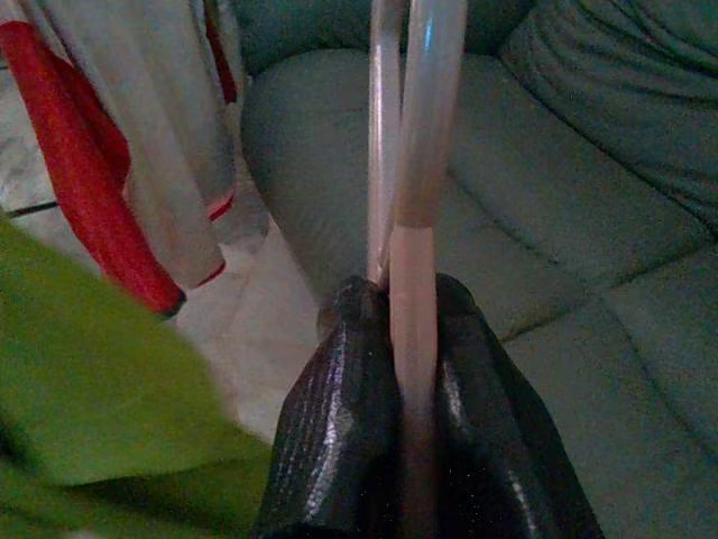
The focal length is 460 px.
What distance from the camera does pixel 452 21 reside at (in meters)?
0.06

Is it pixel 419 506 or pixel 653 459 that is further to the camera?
pixel 653 459

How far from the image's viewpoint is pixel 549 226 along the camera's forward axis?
1.831 feet

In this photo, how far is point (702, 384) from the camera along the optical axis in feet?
1.49

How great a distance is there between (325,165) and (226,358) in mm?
453

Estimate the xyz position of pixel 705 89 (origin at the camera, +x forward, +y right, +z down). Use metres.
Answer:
(0.620, 0.480, -0.242)

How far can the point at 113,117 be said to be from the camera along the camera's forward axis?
447 mm

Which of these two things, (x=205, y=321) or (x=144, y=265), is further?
(x=205, y=321)

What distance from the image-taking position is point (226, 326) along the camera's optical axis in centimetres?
88.0

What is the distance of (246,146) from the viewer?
70.6 cm

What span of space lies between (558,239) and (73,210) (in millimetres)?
540

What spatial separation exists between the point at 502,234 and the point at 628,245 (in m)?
0.17

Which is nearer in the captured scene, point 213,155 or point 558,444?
point 558,444

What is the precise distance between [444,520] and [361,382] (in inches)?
0.90

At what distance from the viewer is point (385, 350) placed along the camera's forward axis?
0.224 feet

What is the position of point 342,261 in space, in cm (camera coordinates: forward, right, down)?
(53.3, -2.0, -0.4)

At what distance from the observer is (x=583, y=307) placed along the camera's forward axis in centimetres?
48.2

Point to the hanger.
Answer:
[410,224]
